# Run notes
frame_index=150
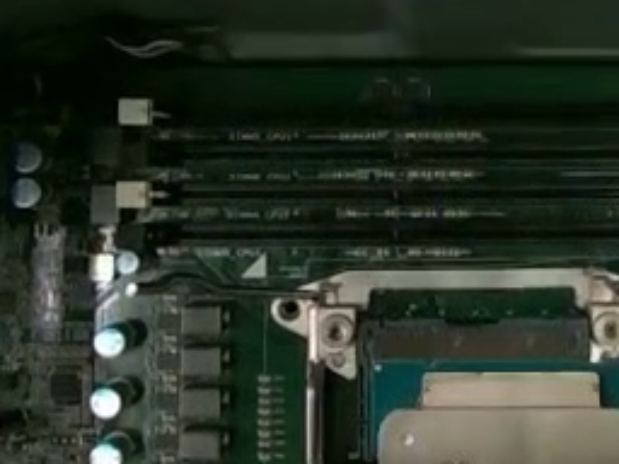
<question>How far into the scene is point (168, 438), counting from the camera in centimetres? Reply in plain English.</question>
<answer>I'd estimate 25.9 cm.</answer>
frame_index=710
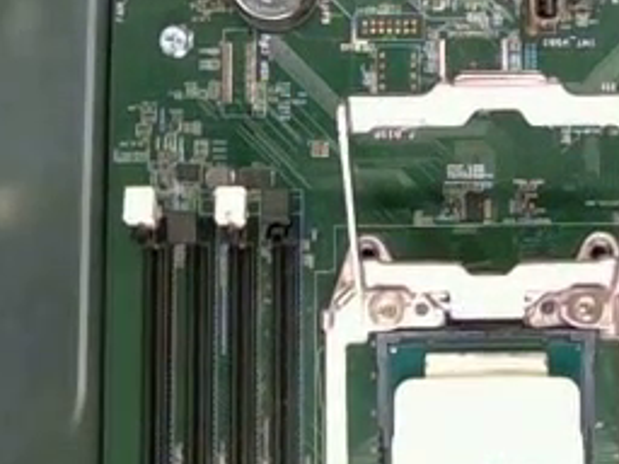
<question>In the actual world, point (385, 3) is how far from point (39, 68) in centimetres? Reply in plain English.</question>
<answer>Close to 8.1 cm.</answer>
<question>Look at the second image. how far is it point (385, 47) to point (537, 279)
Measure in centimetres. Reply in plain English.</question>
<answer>~6.6 cm</answer>
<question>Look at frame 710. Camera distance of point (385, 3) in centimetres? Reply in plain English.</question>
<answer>It's roughly 22.9 cm from the lens.</answer>
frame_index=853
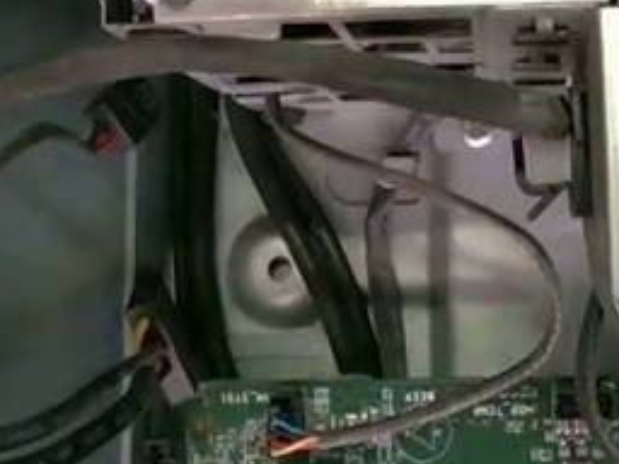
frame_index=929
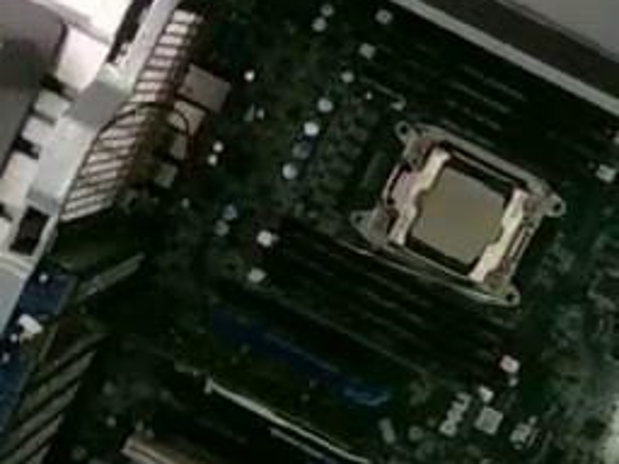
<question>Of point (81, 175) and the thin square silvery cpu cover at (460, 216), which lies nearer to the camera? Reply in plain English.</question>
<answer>Point (81, 175) is closer.</answer>
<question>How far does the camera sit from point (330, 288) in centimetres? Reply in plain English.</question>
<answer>Close to 55.5 cm.</answer>
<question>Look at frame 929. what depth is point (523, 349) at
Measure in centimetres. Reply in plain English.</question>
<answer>Close to 54.4 cm.</answer>
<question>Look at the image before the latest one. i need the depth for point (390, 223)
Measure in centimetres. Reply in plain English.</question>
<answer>21.8 cm.</answer>
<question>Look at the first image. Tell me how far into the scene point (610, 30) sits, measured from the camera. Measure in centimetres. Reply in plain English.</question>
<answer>Maybe 20.6 cm.</answer>
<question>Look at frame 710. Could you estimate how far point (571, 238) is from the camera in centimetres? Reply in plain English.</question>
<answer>I'd say 22.6 cm.</answer>
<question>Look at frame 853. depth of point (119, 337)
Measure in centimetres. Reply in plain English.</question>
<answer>Depth: 21.3 cm.</answer>
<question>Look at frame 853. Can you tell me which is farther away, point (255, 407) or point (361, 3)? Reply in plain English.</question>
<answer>It would be point (255, 407).</answer>
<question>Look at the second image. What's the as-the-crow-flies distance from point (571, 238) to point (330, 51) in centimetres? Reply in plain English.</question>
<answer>It comes to 7.4 cm.</answer>
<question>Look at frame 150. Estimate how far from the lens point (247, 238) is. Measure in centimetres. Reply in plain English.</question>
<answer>About 25.5 cm from the camera.</answer>
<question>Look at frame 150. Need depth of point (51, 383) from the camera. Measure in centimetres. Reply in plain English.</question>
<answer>Depth: 26.2 cm.</answer>
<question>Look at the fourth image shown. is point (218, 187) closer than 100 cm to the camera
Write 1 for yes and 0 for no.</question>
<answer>1</answer>
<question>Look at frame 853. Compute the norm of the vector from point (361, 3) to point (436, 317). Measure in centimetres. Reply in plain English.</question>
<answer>That's roughly 11.9 cm.</answer>
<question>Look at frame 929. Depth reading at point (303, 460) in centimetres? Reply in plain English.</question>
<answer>Maybe 58.5 cm.</answer>
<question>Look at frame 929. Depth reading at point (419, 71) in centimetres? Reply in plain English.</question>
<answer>I'd say 52.8 cm.</answer>
